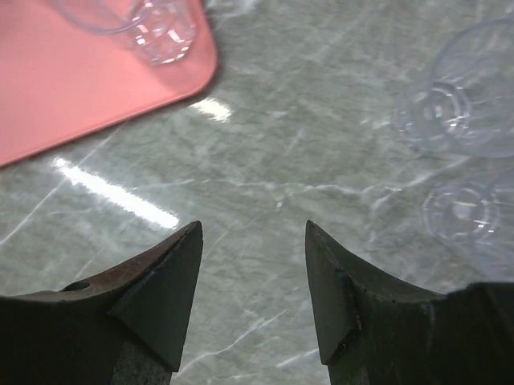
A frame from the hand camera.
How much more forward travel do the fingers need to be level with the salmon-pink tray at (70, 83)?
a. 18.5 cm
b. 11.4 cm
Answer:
a. 18.5 cm
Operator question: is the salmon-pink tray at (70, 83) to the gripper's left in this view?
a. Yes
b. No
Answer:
a. Yes
